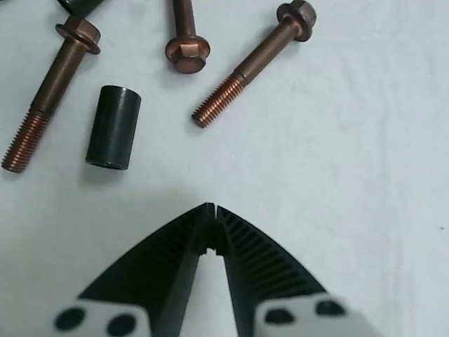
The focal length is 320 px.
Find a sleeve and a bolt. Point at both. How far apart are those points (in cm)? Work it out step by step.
Sleeve: pixel (113, 127), depth ≈ 13.2 cm
Bolt: pixel (255, 64), depth ≈ 14.2 cm
Difference in the image plane ≈ 6.7 cm
Depth difference = 14.2 - 13.2 = 1.0 cm
Total distance = √(difference in the image plane² + depth difference²) = √(6.7² + 1.0²) = 6.8 cm
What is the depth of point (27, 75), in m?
0.149
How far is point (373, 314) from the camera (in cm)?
13.5
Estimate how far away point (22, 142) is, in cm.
13.7
